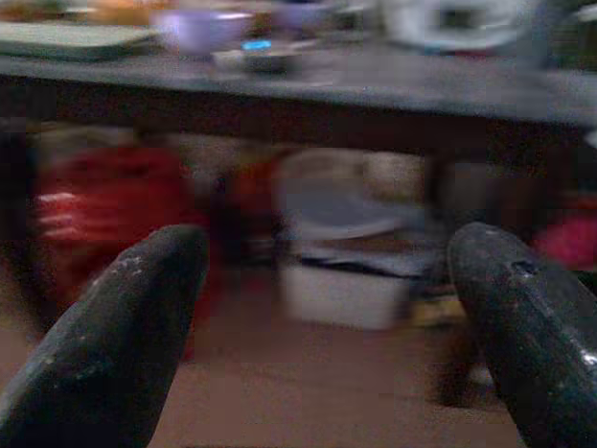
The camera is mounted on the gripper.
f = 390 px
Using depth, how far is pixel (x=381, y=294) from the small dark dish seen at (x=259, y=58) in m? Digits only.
0.631
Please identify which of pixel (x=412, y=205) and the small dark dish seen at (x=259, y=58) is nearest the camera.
small dark dish seen at (x=259, y=58)
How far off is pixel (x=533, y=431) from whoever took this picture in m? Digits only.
0.067
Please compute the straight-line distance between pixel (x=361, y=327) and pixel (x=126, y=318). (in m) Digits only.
1.033
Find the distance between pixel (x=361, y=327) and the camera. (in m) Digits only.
1.041
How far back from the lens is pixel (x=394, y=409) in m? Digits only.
0.862
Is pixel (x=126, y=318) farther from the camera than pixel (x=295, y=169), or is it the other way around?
pixel (x=295, y=169)
